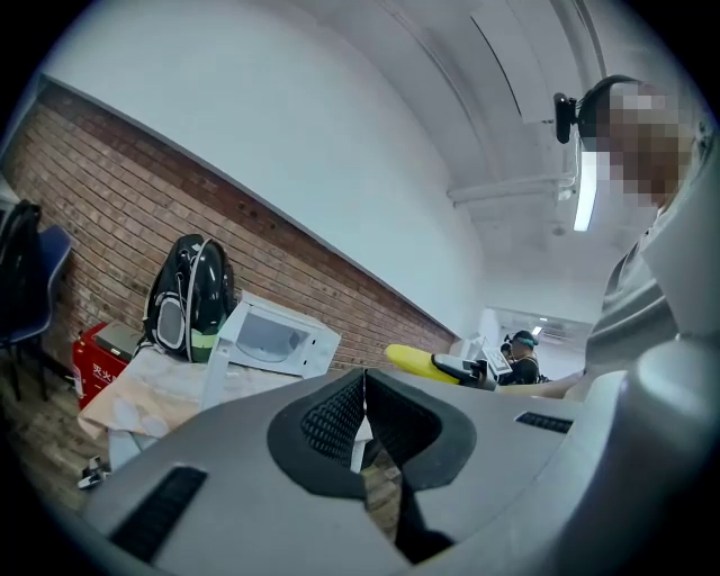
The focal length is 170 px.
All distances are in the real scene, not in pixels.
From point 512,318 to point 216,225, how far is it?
24.301 feet

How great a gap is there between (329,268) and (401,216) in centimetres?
67.7

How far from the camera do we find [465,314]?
7.902ft

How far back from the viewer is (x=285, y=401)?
0.063 m

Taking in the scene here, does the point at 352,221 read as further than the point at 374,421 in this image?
Yes

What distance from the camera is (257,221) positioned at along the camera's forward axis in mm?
768

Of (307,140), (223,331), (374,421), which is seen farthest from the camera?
(307,140)

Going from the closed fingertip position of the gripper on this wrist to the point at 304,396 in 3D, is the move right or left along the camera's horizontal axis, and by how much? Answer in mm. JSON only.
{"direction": "left", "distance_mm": 34}

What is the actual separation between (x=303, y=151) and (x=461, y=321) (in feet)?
9.037

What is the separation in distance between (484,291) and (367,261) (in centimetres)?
269.7

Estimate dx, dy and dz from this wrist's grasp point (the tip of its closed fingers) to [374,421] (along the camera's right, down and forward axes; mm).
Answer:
(0, 32, -19)

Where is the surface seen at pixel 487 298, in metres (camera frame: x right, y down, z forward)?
(2.225, 0.212, 2.590)

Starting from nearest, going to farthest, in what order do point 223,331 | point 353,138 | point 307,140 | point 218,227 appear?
point 223,331 < point 218,227 < point 307,140 < point 353,138

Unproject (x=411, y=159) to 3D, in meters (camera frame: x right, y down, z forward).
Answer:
(0.426, -1.092, 1.223)

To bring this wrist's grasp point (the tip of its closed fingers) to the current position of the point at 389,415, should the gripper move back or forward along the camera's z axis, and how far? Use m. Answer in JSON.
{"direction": "back", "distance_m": 0.032}

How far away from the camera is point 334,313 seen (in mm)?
1131

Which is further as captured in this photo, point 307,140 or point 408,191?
point 408,191

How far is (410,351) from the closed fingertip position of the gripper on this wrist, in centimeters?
24.1

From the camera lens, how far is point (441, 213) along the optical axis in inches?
63.20

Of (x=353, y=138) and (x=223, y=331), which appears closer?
(x=223, y=331)

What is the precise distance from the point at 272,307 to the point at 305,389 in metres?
0.688

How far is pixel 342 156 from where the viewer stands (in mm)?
855

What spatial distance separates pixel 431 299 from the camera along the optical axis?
1651mm

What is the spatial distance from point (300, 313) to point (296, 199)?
630 mm

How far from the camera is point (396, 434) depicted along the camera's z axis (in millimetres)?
72

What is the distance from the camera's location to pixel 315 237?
89.1 centimetres

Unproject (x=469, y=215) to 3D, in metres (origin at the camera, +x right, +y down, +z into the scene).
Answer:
(1.588, -1.046, 2.139)
